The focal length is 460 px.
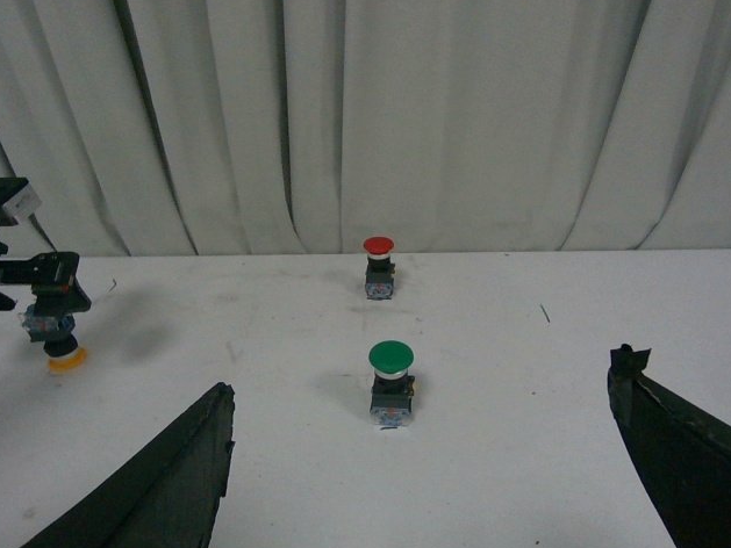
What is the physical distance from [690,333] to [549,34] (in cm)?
38.0

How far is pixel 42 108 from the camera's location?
0.586m

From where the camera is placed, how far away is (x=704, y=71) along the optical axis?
0.539 metres

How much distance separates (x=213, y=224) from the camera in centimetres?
68.3

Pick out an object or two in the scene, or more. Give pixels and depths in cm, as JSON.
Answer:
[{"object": "yellow button", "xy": [55, 333], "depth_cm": 46.4}]

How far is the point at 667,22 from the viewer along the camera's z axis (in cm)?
50.3

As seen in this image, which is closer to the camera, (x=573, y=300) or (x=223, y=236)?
(x=573, y=300)

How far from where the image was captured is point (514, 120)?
58.2cm

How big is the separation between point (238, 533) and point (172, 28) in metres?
0.527

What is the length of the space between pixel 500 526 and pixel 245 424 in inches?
9.19

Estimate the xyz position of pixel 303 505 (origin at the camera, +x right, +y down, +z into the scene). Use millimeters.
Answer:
(-48, 179, 353)

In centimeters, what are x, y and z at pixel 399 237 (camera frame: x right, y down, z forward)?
(5.0, -5.4, 69.2)

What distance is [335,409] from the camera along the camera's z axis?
17.30 inches

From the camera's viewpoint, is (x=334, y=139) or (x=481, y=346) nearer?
(x=481, y=346)

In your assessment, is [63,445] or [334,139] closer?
[63,445]

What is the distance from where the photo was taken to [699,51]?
0.522 m

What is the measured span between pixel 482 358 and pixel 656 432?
0.423 meters

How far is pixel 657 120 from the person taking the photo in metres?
0.568
